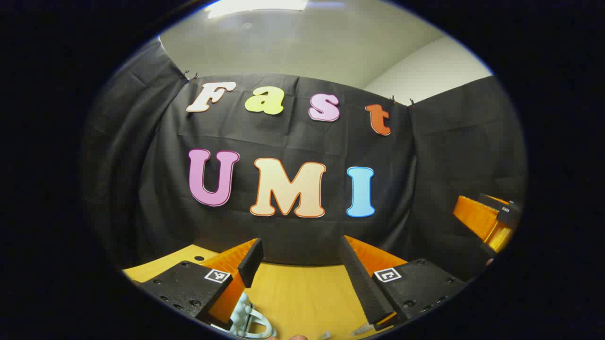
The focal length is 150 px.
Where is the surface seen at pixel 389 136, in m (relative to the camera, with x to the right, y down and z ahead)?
(0.542, -0.256, 0.801)

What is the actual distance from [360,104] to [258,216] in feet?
3.002

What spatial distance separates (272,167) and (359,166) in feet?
1.409

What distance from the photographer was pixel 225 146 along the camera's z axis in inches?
25.25

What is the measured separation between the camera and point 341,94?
79.7cm

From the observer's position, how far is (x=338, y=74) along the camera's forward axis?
186.9cm

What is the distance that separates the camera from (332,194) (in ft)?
2.225

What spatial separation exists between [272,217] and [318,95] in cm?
79.4

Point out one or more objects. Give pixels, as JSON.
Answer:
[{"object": "light wooden table", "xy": [302, 293]}]

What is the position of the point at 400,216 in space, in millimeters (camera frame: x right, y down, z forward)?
(556, 277, 687)

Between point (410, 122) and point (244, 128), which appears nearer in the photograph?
point (244, 128)

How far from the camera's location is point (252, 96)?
2.334ft

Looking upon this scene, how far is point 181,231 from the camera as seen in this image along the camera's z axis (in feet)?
1.918

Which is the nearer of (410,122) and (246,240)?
(246,240)

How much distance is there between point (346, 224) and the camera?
662mm

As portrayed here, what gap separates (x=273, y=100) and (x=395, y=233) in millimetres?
1092

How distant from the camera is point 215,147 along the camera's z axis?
25.03 inches

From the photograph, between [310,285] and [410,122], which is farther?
[410,122]
